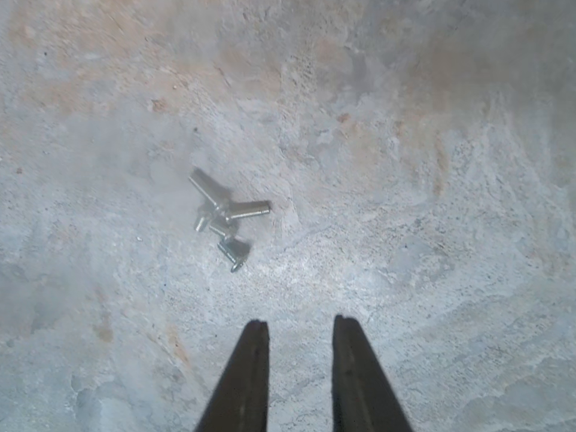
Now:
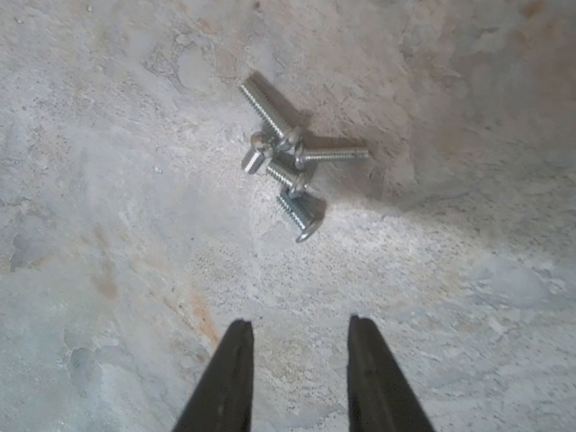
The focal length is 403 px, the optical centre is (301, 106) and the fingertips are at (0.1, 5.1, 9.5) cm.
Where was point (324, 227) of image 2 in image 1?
[250, 261]
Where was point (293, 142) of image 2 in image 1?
[224, 208]
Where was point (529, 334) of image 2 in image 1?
[384, 313]
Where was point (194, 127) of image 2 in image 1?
[162, 207]
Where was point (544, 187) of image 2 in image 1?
[371, 216]
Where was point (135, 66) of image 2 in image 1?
[123, 173]
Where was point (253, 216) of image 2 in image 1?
[204, 261]
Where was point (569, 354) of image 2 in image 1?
[410, 323]
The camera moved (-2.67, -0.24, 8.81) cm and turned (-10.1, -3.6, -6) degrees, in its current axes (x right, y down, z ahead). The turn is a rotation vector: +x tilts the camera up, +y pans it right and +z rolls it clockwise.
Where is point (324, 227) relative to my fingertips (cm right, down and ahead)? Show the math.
In image 1: (250, 261)
Lens distortion: small
With the camera's turn undone = (250, 261) rotated by (10.1, 3.6, 6) degrees = (266, 179)
Disparity in x = 266 - 324 = -58 px
Pixels from centre = 266 - 301 = -35 px
Depth = (focal length * move right - pixels from centre * move ahead) / disparity = (403 * (-2.67) - (-35) * 8.81) / (-58) = (-1076.01 - (-308.35)) / (-58) = -767.66 / (-58) = 13.2 cm
Right of the camera ~ 0.8 cm
Down from the camera ~ 3.7 cm
Offset = (right, down, depth) - fingertips = (0.8, 3.7, 13.2) - (0.1, 5.1, 9.5) = (0.7, -1.4, 3.7) cm
Between the fingers? no
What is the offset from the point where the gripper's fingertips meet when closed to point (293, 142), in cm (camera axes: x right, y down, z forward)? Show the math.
In image 1: (224, 208)
Lens distortion: small
With the camera's turn undone = (224, 208) rotated by (10.1, 3.6, 6) degrees = (245, 127)
Disparity in x = 245 - 293 = -48 px
Pixels from centre = 245 - 301 = -56 px
Depth = (focal length * move right - pixels from centre * move ahead) / disparity = (403 * (-2.67) - (-56) * 8.81) / (-48) = (-1076.01 - (-493.36)) / (-48) = -582.65 / (-48) = 12.1 cm
Right of the camera = (x - centre x) * depth / focal length = (293 - 301) * 12.1 / 403 = -0.2 cm
Down from the camera = (y - centre y) * depth / focal length = (142 - 106) * 12.1 / 403 = 1.1 cm
Offset = (right, down, depth) - fingertips = (-0.2, 1.1, 12.1) - (0.1, 5.1, 9.5) = (-0.3, -4.0, 2.6) cm
Between the fingers? no
